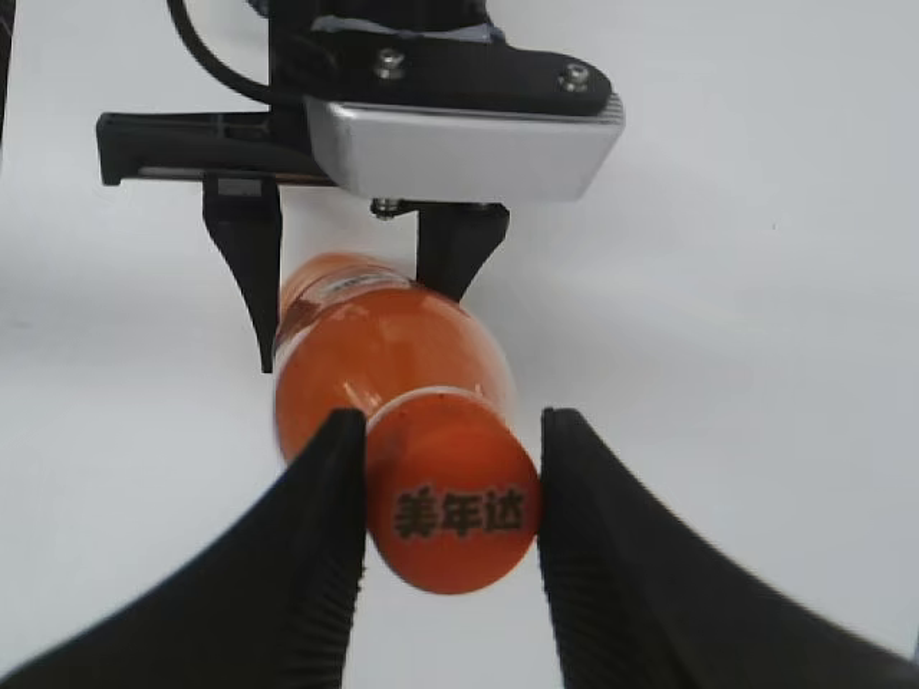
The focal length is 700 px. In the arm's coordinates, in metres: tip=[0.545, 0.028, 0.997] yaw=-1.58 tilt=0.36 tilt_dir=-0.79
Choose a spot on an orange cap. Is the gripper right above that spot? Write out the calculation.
Orange cap: pixel (453, 508)
Going straight down, the gripper lands at: (456, 465)
Offset right in the picture ≈ -0.004 m
Offset up in the picture ≈ -0.001 m
Picture right, in the arm's axes = (cos(yaw), sin(yaw)) = (cos(-1.58), sin(-1.58)) = (-0.009, -1.000)
Picture up, in the arm's axes = (-sin(yaw), cos(yaw)) = (1.000, -0.009)
Move = offset right · picture right + offset up · picture up = -0.004 · (-0.009, -1.000) + (-0.001) · (1.000, -0.009) = (-0.001, 0.004) m
New position = tip + move = (0.545, 0.028) + (-0.001, 0.004) = (0.544, 0.032) m
Length of the move = √((-0.001)² + 0.004²) = 0.004 m
Lined up (within 0.02 m)? 0.004 < 0.02, so yes
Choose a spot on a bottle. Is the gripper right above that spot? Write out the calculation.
Bottle: pixel (376, 352)
Going straight down, the gripper lands at: (456, 465)
Offset right in the picture ≈ -0.007 m
Offset up in the picture ≈ 0.013 m
Picture right, in the arm's axes = (cos(yaw), sin(yaw)) = (cos(-1.58), sin(-1.58)) = (-0.009, -1.000)
Picture up, in the arm's axes = (-sin(yaw), cos(yaw)) = (1.000, -0.009)
Move = offset right · picture right + offset up · picture up = -0.007 · (-0.009, -1.000) + 0.013 · (1.000, -0.009) = (0.013, 0.007) m
New position = tip + move = (0.545, 0.028) + (0.013, 0.007) = (0.558, 0.035) m
Length of the move = √(0.013² + 0.007²) = 0.015 m
Lined up (within 0.02 m)? 0.015 < 0.02, so yes
